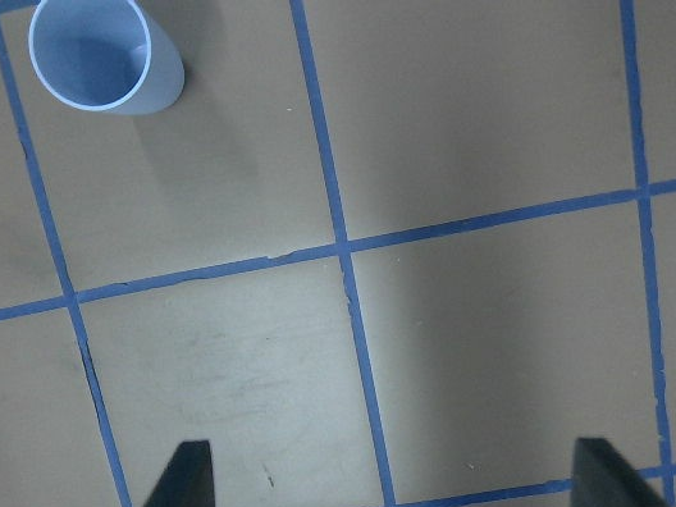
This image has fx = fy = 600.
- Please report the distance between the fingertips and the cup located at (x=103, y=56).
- 42.1 cm
